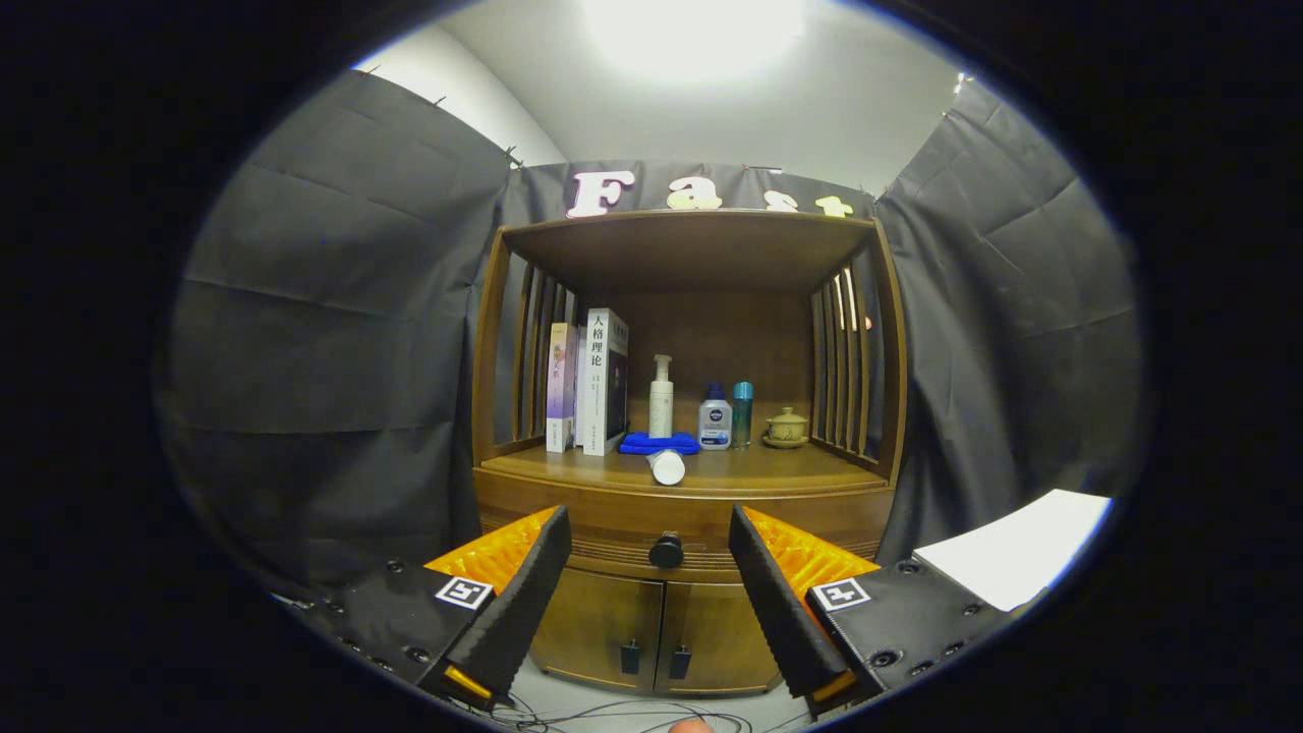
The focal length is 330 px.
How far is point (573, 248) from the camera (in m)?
0.492
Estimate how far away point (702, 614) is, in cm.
33.4
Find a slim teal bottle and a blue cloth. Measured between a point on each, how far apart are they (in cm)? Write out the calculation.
Slim teal bottle: pixel (744, 390), depth ≈ 59.4 cm
Blue cloth: pixel (639, 446), depth ≈ 54.0 cm
Gap in the image plane ≈ 21.4 cm
Depth gap = 59.4 − 54.0 = 5.4 cm
Total distance = √(gap in the image plane² + depth gap²) = √(21.4² + 5.4²) = 22.1 cm
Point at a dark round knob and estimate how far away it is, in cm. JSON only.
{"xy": [667, 551], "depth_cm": 31.4}
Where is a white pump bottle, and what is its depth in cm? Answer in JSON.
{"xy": [663, 388], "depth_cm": 60.8}
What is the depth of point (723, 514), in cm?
33.9
